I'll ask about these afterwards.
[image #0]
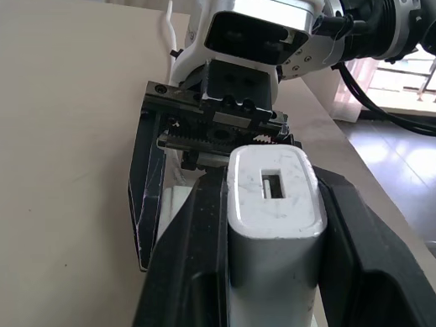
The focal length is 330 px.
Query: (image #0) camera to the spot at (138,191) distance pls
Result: 14.2 cm.
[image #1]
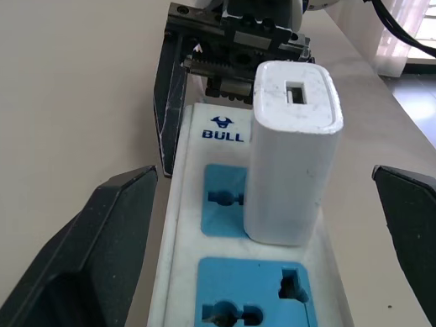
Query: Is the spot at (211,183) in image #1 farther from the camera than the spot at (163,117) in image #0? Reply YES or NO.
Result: NO.
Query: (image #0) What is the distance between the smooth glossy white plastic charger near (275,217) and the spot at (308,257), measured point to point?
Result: 1.1 cm.
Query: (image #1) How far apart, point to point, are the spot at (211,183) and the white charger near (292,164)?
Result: 4.2 cm.
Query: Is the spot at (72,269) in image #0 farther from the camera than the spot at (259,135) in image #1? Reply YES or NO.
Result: YES.
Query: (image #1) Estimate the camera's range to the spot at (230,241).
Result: 10.5 cm.
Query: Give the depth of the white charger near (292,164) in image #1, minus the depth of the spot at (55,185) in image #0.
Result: -11.7 cm.
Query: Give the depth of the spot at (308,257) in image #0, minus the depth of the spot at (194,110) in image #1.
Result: -8.1 cm.
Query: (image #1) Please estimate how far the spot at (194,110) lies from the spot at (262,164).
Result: 7.3 cm.
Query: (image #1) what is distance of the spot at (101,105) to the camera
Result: 22.5 cm.
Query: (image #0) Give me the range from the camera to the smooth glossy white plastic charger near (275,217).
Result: 7.3 cm.
